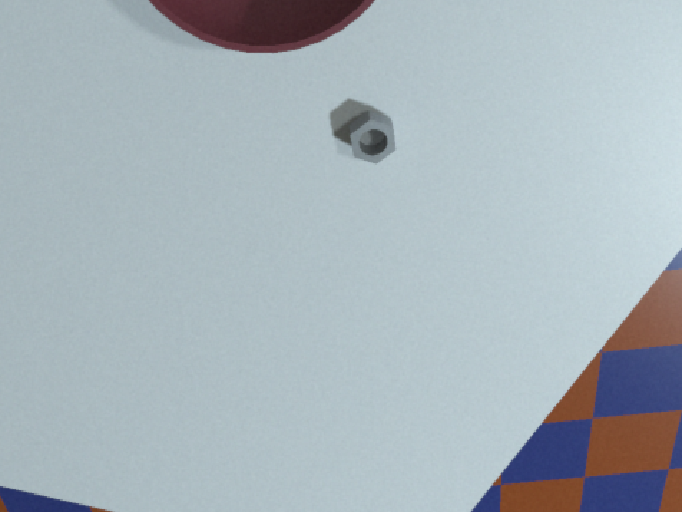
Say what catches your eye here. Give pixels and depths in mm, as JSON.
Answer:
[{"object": "nut", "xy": [381, 147], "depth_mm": 365}]

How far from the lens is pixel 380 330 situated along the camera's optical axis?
0.43 m

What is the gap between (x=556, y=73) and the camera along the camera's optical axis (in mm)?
357

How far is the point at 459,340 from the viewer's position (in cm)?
44.0

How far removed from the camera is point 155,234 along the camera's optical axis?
0.39 m

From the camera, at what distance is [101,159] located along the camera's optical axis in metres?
0.36

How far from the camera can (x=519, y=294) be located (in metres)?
0.42

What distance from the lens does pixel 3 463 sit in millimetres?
473

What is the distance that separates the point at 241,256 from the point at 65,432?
16.5cm

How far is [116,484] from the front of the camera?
489mm

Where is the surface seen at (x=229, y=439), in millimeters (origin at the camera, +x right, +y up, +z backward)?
(-67, -110, -473)

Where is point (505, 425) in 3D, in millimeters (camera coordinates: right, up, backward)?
(98, -101, -480)
